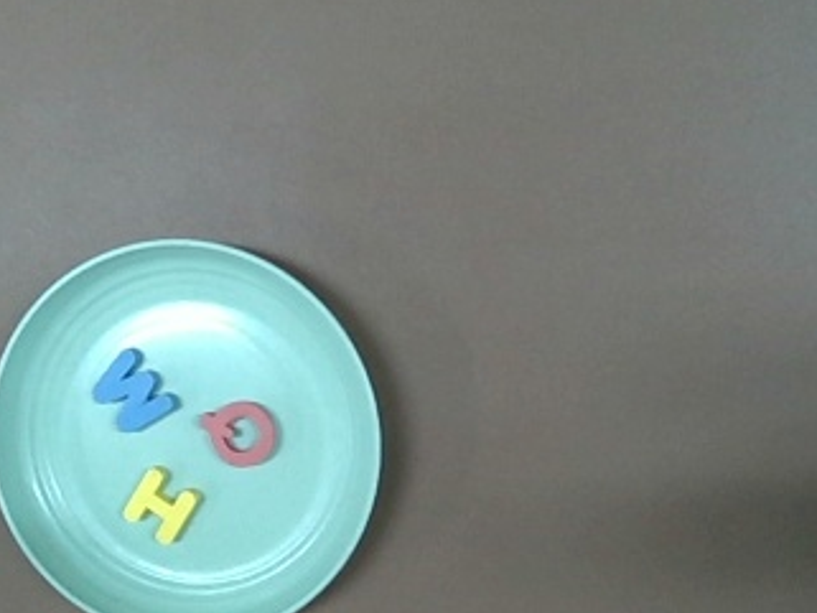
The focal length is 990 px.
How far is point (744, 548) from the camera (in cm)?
47.3
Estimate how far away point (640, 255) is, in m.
0.470
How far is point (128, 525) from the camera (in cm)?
51.2
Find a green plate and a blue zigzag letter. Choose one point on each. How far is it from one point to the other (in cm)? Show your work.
Green plate: at (227, 331), depth ≈ 49.6 cm
Blue zigzag letter: at (125, 382), depth ≈ 50.3 cm
Difference across the image ≈ 5.8 cm
Depth difference = 50.3 - 49.6 = 0.7 cm
Straight-line distance = sqrt(difference across the image^2 + depth difference^2) = sqrt(5.8^2 + 0.7^2) = 5.8 cm
